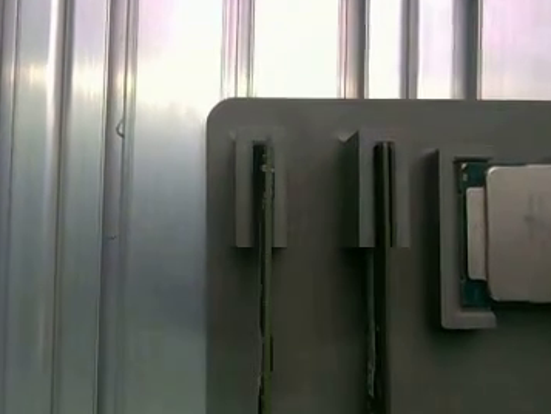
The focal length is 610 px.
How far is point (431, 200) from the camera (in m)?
0.20
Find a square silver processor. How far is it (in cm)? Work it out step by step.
Position in the image: (544, 210)
Opposite edges: (546, 166), (546, 302)
Apparent size = 302 - 166 = 136 px
Real size ~ 4.2 cm
Depth = focal length * real size / apparent size = 610 * 4.2 / 136 = 18.8 cm
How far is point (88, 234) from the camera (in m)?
0.21
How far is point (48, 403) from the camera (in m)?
0.20
